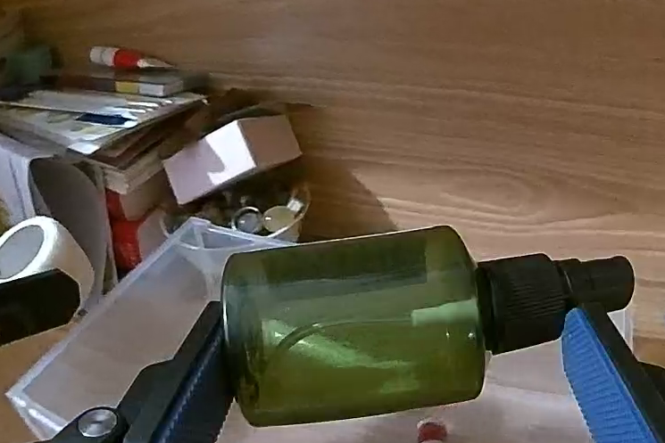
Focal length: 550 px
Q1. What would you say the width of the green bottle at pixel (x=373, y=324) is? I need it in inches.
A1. 1.5 in

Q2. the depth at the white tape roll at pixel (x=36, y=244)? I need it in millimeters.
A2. 166 mm

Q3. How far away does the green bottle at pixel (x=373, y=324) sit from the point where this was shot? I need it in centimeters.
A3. 10.4 cm

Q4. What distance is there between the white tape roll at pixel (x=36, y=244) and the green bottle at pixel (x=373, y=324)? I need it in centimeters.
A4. 14.1 cm

